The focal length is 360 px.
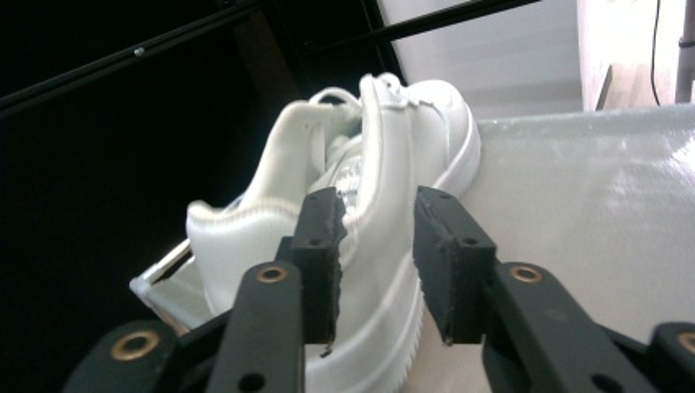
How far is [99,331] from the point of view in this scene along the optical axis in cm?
106.3

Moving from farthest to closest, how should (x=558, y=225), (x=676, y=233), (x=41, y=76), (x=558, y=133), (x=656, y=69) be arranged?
(x=656, y=69) → (x=41, y=76) → (x=558, y=133) → (x=558, y=225) → (x=676, y=233)

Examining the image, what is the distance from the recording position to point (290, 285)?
2.66 inches

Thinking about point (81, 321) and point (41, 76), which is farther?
point (81, 321)

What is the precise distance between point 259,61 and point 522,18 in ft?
3.28

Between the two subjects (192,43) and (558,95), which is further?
(558,95)

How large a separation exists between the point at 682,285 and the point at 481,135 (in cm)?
17.6

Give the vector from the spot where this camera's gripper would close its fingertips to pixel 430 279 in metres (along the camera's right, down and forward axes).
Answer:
(0.012, 0.015, -0.022)

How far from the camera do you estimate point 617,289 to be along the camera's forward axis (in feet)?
0.52

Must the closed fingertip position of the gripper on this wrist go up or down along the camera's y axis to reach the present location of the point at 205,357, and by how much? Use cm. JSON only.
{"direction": "down", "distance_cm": 2.3}

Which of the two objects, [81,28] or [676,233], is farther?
[81,28]

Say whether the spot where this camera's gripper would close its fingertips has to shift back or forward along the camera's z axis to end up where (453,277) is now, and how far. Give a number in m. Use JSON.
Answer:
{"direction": "back", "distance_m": 0.036}

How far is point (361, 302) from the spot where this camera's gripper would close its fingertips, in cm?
3.2

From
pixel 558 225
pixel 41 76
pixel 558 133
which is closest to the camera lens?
pixel 558 225

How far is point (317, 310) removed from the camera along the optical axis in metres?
0.08

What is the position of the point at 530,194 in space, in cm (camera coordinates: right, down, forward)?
(11.7, -0.1, 22.6)

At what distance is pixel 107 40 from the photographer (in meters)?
0.96

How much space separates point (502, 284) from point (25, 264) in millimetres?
1231

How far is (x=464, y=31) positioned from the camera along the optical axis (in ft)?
4.85

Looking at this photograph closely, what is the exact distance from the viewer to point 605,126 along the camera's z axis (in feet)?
0.80

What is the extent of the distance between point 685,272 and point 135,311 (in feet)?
4.31

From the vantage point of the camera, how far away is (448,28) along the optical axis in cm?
150.6

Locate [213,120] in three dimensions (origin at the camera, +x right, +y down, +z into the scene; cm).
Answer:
(-45.5, -25.8, 122.2)

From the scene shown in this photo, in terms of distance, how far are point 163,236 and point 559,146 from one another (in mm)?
1183

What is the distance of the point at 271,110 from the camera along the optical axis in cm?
138.4

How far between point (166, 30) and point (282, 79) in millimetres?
443

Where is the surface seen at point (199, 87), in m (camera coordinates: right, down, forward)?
(-0.484, -0.355, 1.167)
